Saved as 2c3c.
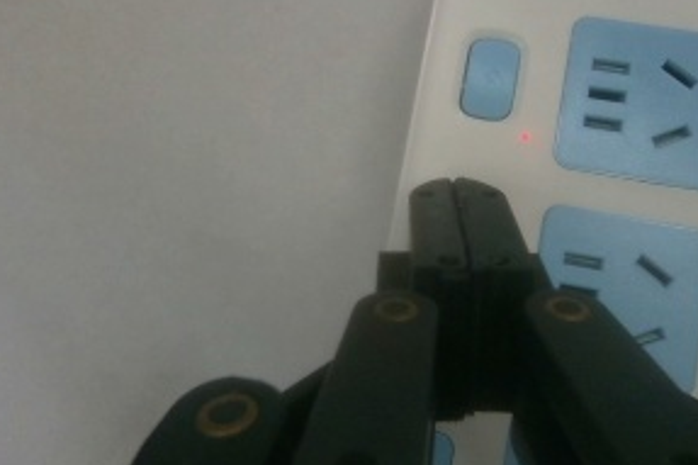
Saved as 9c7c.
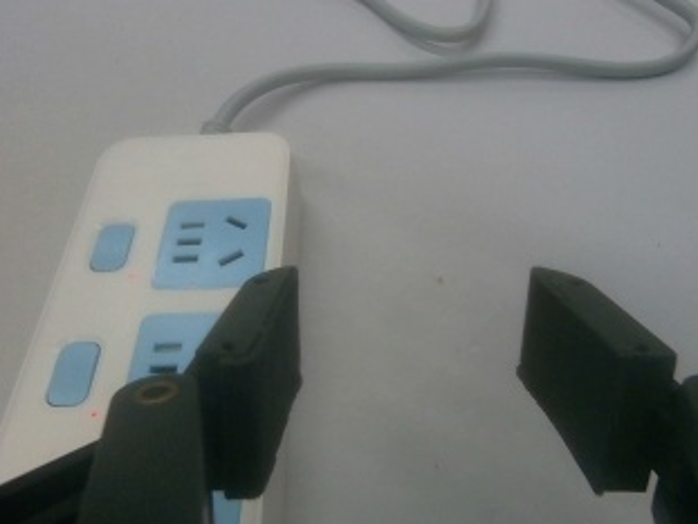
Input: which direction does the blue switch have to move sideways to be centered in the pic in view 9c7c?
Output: Right
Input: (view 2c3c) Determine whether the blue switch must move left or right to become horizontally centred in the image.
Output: Left
